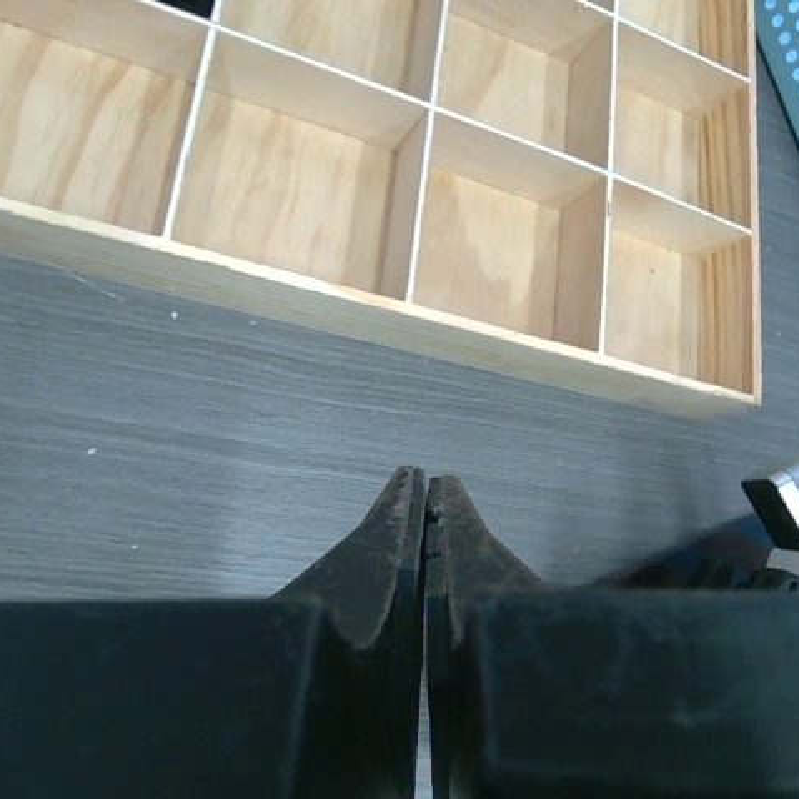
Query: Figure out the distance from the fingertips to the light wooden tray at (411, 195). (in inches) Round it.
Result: About 9 in.
